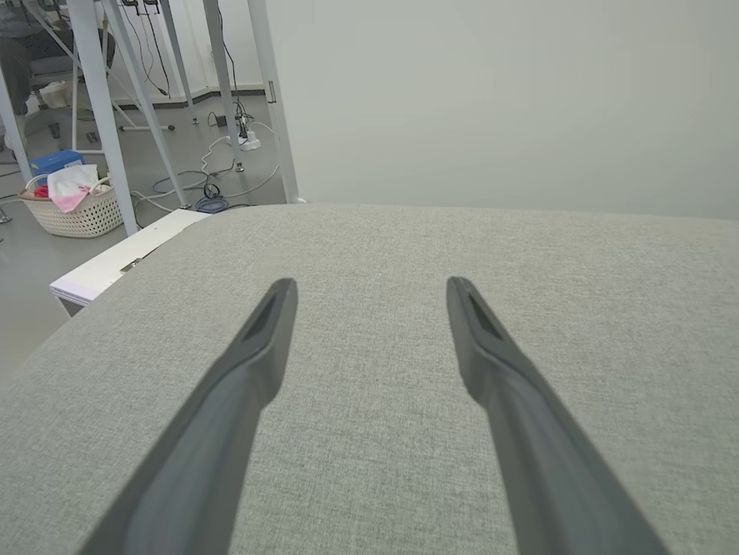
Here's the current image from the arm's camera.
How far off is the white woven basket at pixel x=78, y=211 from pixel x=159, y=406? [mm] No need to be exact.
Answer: 1167 mm
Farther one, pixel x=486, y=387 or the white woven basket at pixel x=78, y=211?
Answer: the white woven basket at pixel x=78, y=211
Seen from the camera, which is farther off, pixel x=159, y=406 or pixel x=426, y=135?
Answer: pixel x=426, y=135
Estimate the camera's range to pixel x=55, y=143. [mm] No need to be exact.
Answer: 2040 mm
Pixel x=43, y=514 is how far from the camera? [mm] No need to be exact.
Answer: 178 mm
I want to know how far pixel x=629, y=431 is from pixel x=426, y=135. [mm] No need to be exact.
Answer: 517 mm
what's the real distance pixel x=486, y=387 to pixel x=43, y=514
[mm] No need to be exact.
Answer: 235 mm
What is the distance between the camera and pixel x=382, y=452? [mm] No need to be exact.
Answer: 192 mm
